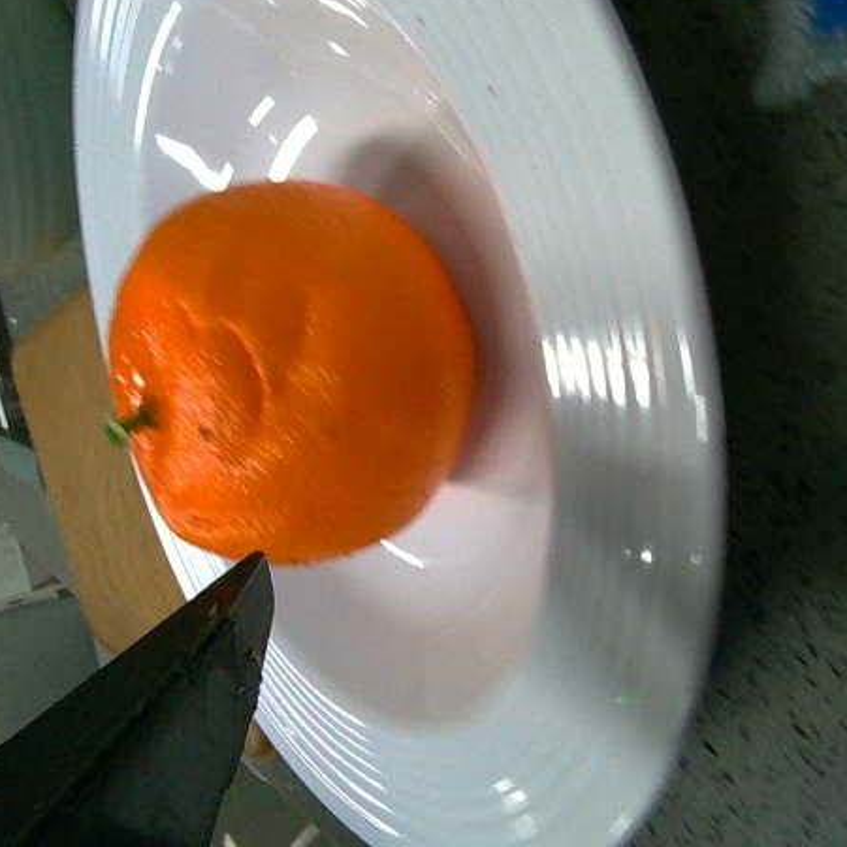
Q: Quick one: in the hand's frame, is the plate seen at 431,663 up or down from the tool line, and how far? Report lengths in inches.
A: down 2.4 inches
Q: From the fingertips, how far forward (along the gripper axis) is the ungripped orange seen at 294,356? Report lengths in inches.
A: 1.1 inches
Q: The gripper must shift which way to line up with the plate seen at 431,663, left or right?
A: left
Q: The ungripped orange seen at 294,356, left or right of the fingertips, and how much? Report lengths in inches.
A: left 1.6 inches
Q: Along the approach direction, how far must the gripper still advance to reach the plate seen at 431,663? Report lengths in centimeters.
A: 3.7 centimeters
